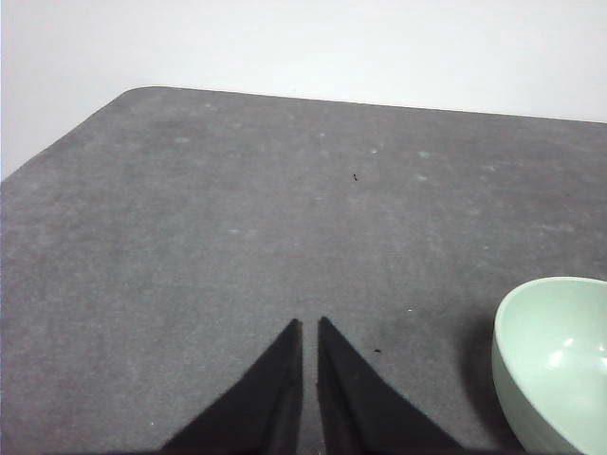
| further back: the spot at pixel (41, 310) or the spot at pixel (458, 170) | The spot at pixel (458, 170). |
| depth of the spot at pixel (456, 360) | 0.271 m. |
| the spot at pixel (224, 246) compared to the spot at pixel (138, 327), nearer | The spot at pixel (138, 327). |
